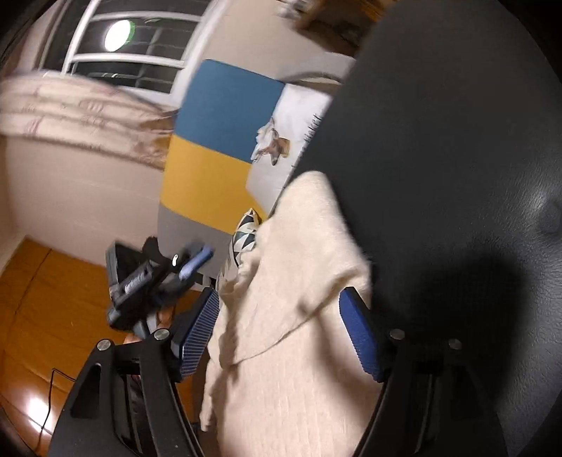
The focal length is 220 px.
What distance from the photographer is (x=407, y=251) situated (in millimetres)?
118

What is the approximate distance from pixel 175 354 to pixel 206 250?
20.6 centimetres

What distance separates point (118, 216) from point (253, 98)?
1.158 meters

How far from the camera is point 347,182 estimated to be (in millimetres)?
195

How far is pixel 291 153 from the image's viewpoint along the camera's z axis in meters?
0.616

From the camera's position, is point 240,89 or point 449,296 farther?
point 240,89

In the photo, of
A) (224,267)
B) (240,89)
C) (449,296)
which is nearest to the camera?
(449,296)

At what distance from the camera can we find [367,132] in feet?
0.581

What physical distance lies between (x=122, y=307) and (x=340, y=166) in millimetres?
294

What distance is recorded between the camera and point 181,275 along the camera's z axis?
267 mm

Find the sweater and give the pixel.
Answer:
[299,274]

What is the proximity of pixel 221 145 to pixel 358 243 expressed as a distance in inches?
32.17

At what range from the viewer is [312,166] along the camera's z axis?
0.278 metres

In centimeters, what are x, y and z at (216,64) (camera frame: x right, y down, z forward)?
(-24.8, -69.4, 65.2)

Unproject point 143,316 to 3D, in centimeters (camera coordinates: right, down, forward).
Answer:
(-16.5, 10.1, 21.5)

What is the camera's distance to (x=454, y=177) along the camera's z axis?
3.61 inches

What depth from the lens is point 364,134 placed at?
0.591 feet

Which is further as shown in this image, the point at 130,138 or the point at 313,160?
the point at 130,138
